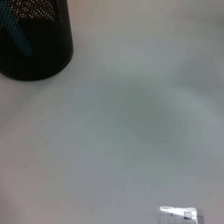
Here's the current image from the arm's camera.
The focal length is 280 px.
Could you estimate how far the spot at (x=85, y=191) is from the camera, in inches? 8.5 in.
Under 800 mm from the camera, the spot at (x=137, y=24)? Yes.
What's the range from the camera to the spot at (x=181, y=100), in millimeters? 261 mm.
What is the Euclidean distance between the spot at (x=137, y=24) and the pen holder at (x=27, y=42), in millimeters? 133 mm.
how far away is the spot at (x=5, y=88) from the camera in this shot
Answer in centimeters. 26.6 cm.
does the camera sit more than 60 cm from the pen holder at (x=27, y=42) No.
